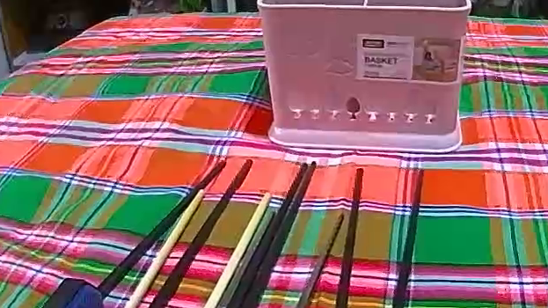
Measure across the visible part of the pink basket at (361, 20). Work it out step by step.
Physical span ≈ 13.9 cm
Opposite edges: (264, 40), (463, 46)
Span in the image = √((463 − 264)² + (46 − 40)²) = 199 px
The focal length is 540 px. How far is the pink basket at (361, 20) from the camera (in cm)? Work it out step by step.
Distance from the camera = focal length × physical span ÷ span in the image = 540 × 13.9 ÷ 199 = 37.7 cm
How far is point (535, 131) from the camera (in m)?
0.405
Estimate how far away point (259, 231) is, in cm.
32.0
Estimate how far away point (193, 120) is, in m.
0.445
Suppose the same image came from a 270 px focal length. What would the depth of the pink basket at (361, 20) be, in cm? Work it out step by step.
Distance from the camera = focal length × physical span ÷ span in the image = 270 × 13.9 ÷ 199 = 18.9 cm
